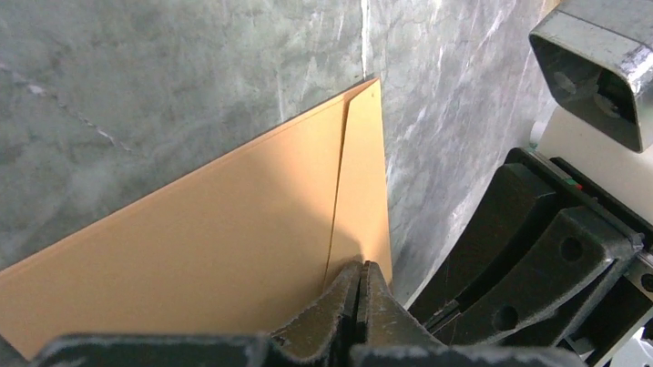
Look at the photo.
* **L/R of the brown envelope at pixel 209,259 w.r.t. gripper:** left
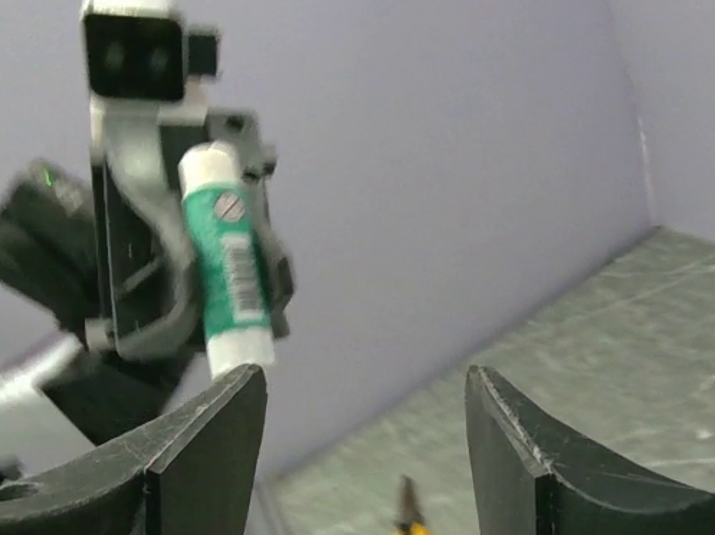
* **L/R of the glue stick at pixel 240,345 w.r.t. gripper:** left
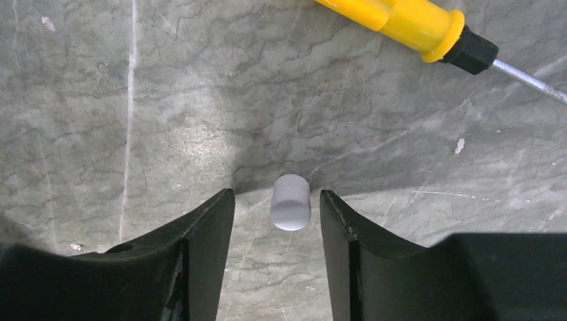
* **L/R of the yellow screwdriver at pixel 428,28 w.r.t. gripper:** right
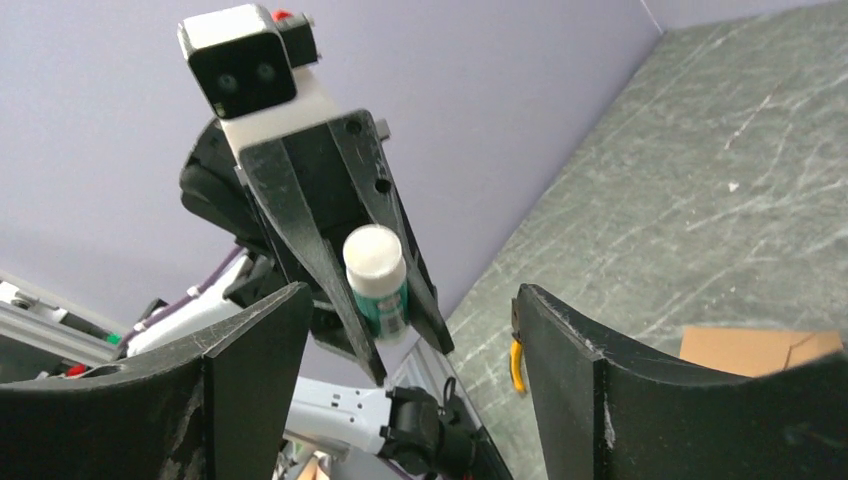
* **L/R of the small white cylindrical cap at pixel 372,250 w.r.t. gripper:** left
